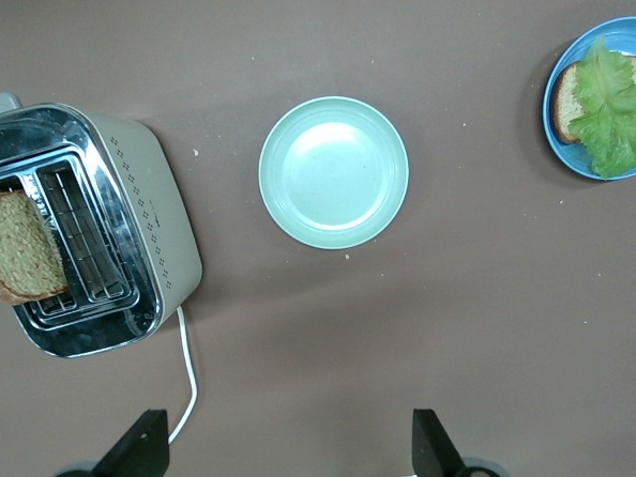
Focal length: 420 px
In the pointing direction, the distance still to close between the jaws and the blue plate at (332,175) is four hundred seventeen millimetres.
The arm's lateral step to align the jaws with the blue plate at (332,175) is twenty-nine millimetres right.
To line the gripper up with the toaster at (94,171), it needs to move two hundred three millimetres left.
Relative to the gripper's fingertips, the bread slice at (16,257) is positioned two hundred seventy-six millimetres left, forty-six millimetres up and two hundred twenty-nine millimetres forward.
